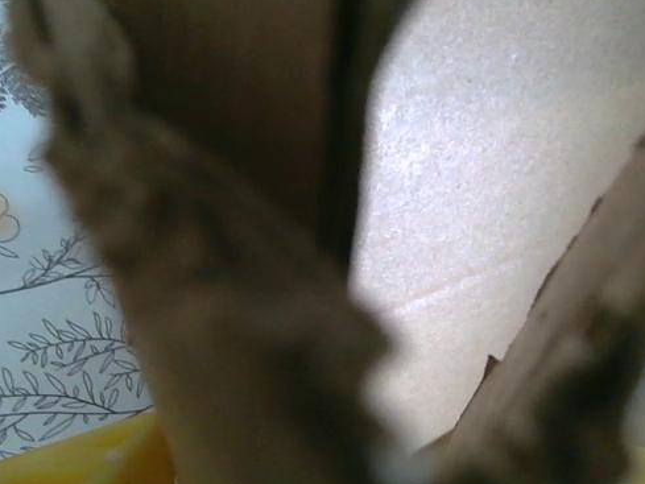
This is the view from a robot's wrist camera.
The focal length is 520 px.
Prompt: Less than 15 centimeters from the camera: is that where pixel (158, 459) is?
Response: yes

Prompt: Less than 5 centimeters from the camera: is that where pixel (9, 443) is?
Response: no

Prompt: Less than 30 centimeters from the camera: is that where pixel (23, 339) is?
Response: yes

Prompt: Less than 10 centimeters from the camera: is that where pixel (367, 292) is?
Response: no

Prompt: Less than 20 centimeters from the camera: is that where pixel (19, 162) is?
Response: yes

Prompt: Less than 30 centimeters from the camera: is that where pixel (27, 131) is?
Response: yes

